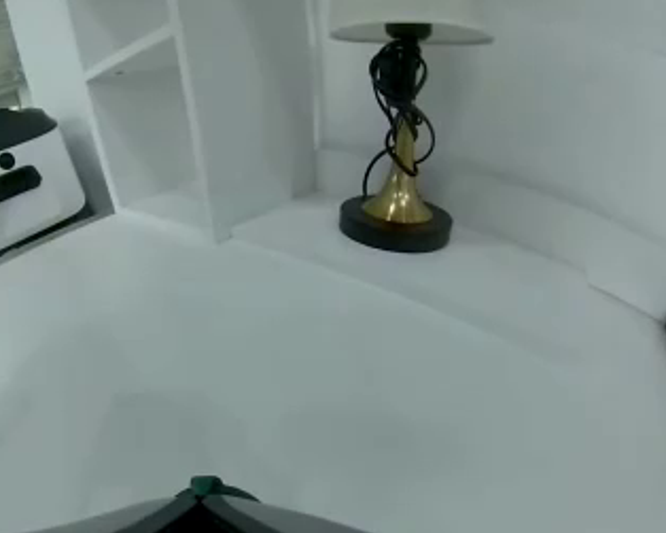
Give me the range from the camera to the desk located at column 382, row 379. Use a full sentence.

Looking through the camera, the desk located at column 382, row 379 is about 21.8 cm away.

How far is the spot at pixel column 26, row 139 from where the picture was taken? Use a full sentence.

The distance between the camera and the spot at pixel column 26, row 139 comes out to 67.9 cm.

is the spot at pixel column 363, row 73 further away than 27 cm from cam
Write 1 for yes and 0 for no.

1

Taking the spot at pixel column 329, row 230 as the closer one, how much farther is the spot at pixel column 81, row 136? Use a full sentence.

Behind the spot at pixel column 329, row 230, at a greater camera distance, sits the spot at pixel column 81, row 136, by 56.4 cm.

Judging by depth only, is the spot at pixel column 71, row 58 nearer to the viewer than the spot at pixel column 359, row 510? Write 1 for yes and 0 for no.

0

